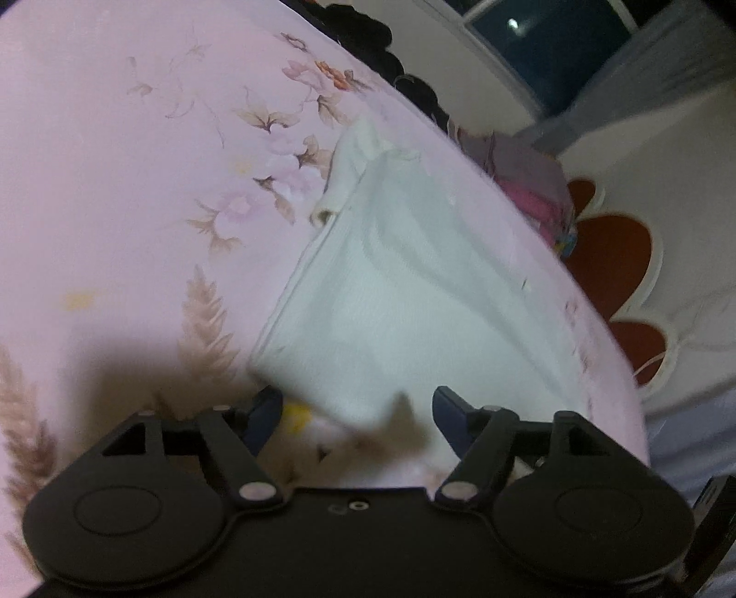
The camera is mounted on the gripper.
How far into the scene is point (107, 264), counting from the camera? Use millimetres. 115mm.
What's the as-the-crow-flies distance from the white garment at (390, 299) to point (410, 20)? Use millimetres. 1844mm.
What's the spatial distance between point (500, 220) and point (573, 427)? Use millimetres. 425mm.
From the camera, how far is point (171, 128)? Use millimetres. 160mm.
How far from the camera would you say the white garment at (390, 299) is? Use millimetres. 206mm.
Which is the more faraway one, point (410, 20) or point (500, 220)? Point (410, 20).
